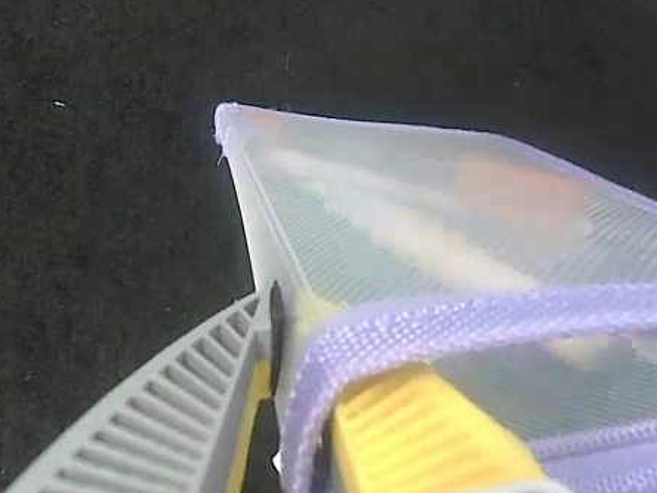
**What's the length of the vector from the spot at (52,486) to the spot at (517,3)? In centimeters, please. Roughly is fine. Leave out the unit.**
29

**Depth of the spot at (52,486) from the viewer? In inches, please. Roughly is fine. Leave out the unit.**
3

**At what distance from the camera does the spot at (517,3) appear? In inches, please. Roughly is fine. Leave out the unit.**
12

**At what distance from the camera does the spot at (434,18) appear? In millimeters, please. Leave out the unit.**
302

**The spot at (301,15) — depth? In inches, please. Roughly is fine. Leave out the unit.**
11

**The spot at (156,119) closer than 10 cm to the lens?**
No

